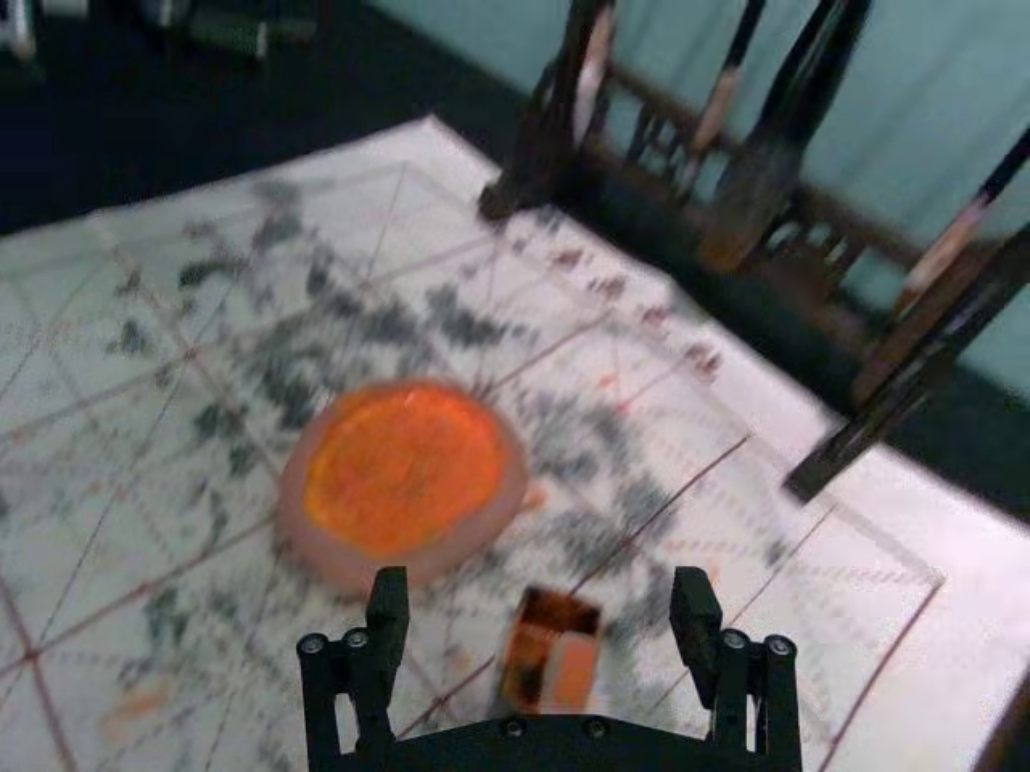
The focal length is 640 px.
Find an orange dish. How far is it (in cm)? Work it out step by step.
Position in the image: (406, 475)
Edge pixels: (315, 567), (480, 402)
Size in pixels = sqrt((480 - 315)**2 + (567 - 402)**2) = 233 px
Physical size ~ 9.9 cm
Depth = focal length * physical size / size in pixels = 640 * 9.9 / 233 = 27.2 cm
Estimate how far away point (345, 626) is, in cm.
23.7
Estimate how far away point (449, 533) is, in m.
0.25
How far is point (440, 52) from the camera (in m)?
0.59
